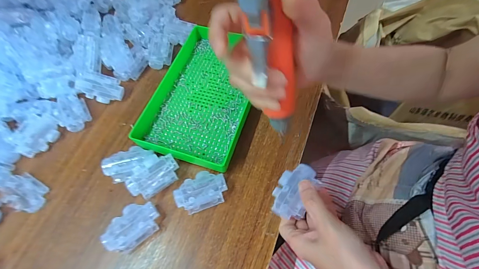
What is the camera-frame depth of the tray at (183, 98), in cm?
43.1
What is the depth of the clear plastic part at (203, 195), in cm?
35.1
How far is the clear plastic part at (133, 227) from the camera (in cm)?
33.3
